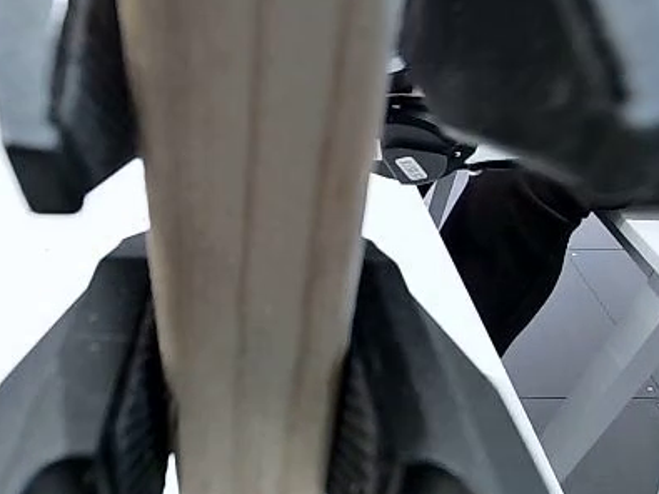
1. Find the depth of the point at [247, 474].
7 centimeters
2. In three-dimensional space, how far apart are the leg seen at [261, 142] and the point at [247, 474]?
5 centimeters
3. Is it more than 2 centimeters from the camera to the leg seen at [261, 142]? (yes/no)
yes
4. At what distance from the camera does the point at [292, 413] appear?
7 centimeters
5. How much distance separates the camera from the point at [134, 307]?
6 centimeters
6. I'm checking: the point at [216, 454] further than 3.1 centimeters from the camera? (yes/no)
yes
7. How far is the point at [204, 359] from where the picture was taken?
6 centimeters
